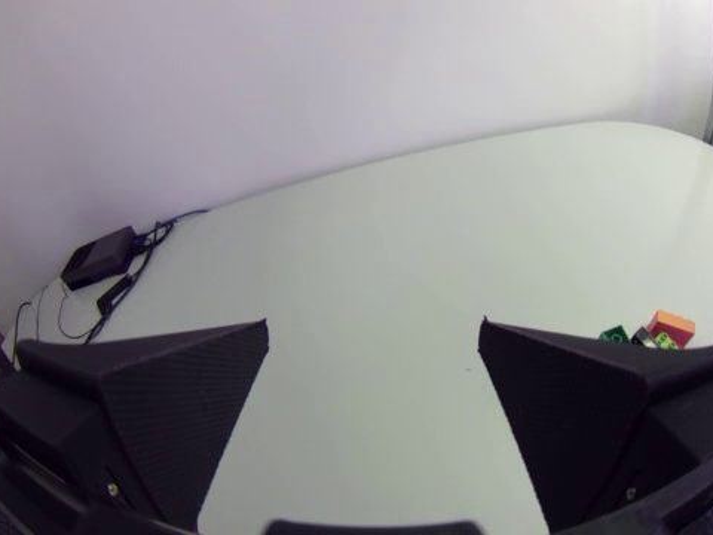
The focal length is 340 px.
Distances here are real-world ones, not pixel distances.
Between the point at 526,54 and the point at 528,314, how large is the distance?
23.54 inches

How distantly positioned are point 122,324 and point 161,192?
0.333m

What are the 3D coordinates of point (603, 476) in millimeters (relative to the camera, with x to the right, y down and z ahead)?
(49, 44, 45)

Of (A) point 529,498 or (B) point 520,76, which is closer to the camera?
(A) point 529,498

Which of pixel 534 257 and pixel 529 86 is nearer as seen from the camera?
pixel 534 257

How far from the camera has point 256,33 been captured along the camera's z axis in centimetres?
49.9

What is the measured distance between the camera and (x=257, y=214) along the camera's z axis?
67.0 centimetres

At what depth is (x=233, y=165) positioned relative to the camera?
685 millimetres

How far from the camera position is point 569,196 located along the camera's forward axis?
50.0 centimetres

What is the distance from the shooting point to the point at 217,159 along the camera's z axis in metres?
0.667

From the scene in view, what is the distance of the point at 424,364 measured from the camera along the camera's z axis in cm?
36.6

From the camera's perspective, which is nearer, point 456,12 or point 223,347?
point 223,347

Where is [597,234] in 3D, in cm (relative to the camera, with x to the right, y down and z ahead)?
(37.6, -4.5, 42.7)

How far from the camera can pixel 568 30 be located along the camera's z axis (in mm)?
531

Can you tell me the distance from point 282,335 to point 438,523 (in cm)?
30.2

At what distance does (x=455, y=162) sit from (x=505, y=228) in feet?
0.756

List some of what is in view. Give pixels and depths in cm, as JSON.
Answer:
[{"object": "small black box", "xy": [101, 259], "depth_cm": 61.2}]

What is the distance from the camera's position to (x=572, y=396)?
0.061 meters
